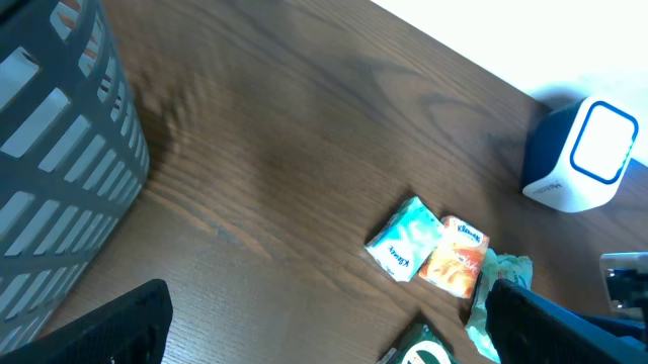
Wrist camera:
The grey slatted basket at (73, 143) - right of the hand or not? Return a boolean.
false
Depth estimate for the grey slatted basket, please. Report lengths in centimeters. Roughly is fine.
16 centimetres
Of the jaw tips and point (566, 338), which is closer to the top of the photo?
the jaw tips
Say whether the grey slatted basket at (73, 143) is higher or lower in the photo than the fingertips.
higher
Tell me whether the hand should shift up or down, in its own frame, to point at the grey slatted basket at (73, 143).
up
